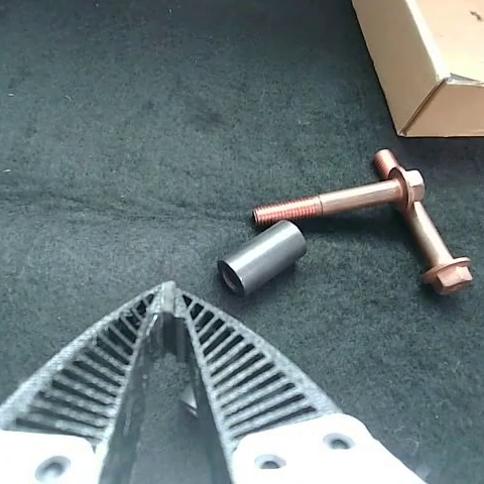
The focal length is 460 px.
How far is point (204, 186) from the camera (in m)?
0.203
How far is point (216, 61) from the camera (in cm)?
23.5
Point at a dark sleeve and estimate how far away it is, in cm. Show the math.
Location: (263, 260)
Endpoints: (225, 283), (301, 233)
Size in the image = √((301 - 225)² + (283 - 233)²) = 91 px
Real size ≈ 3.7 cm
Distance from the camera = focal length · real size / size in the image = 460 · 3.7 / 91 = 18.7 cm
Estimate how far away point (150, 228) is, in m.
0.191
